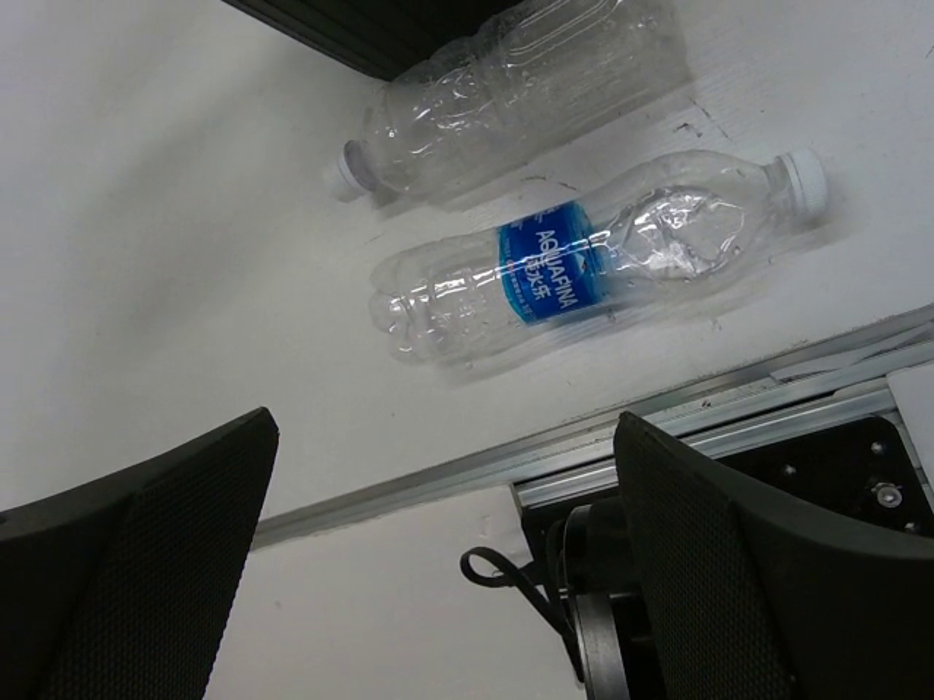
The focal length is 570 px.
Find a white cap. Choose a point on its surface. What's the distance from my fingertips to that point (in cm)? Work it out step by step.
Where the fingertips would meet: at (443, 422), depth ~ 14.9 cm
White cap: at (806, 171), depth ~ 24.6 cm
Ahead = object depth - fingertip depth = 24.6 - 14.9 = 9.7 cm
Right of the fingertips ~ 15.4 cm
Down from the fingertips ~ -9.8 cm
Total distance = sqrt(ahead**2 + right**2 + down**2) = sqrt(9.7**2 + 15.4**2 + (-9.8)**2) = 20.7 cm
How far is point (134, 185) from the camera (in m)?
0.476
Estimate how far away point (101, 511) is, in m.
0.083
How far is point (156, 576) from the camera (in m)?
0.095
